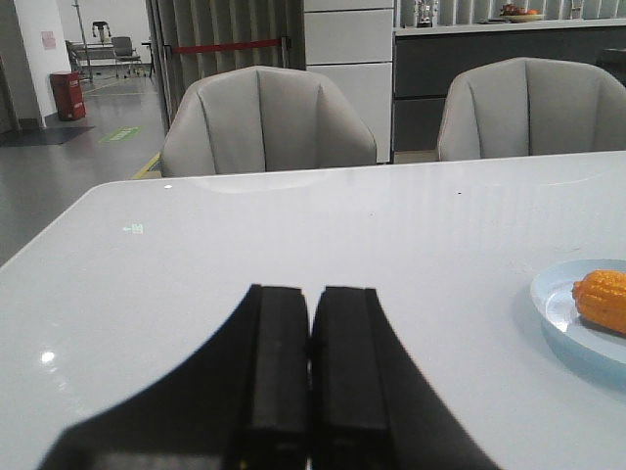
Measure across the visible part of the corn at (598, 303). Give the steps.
Actual size ≈ 5.2 cm
Edge pixels: (598, 269), (598, 329)
Size in pixels = 329 - 269 = 60 px
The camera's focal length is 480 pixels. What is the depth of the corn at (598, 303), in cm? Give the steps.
Distance = focal length * actual size / size in pixels = 480 * 5.2 / 60 = 41.6 cm
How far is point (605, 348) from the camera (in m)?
0.394
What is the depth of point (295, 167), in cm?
117.7
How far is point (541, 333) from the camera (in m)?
0.419
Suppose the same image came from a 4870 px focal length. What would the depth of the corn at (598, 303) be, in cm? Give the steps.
Distance = focal length * actual size / size in pixels = 4870 * 5.2 / 60 = 422.1 cm
